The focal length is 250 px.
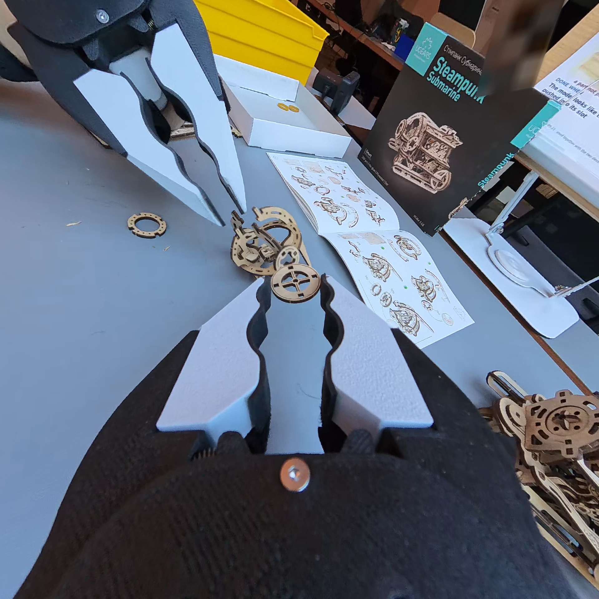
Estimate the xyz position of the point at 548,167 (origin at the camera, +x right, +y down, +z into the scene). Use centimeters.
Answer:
(27.9, -14.8, 28.1)

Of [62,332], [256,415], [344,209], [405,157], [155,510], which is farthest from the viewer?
[405,157]

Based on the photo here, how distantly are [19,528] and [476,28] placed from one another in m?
2.307

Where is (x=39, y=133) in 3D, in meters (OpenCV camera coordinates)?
(-0.221, -0.141, 0.213)

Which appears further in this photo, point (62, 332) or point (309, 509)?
point (62, 332)

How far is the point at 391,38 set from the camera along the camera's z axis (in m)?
2.135

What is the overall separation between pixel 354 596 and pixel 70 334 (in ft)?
0.566

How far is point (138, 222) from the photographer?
19.9 centimetres

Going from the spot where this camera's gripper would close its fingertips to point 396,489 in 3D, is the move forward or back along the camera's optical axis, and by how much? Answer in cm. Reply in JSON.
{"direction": "back", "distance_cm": 10.5}

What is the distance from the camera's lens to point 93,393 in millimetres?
129

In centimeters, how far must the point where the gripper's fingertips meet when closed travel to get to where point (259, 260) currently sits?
4.5

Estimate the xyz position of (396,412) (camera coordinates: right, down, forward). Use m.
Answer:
(0.025, 0.029, 0.066)

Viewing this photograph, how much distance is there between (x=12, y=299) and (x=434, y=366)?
21.2 cm

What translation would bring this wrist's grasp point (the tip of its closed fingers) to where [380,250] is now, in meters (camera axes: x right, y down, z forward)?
(0.092, -0.042, 0.128)

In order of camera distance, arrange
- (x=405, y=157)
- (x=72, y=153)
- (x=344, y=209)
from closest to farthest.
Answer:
(x=72, y=153) < (x=344, y=209) < (x=405, y=157)

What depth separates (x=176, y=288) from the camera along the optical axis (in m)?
0.179

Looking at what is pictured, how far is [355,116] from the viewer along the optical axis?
0.585m

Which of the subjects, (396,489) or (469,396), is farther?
(469,396)

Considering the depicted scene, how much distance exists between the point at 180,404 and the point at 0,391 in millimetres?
120

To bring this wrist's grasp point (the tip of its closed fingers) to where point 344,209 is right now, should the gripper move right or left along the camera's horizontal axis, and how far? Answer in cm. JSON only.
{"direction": "right", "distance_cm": 5.6}

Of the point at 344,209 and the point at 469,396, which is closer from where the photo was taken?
the point at 469,396

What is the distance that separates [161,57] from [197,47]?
2.1cm

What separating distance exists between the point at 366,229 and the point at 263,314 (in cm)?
25.0

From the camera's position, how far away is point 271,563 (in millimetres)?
40

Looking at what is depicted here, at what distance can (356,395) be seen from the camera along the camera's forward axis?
0.070 metres

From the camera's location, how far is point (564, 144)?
278 mm

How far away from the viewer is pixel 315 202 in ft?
0.956
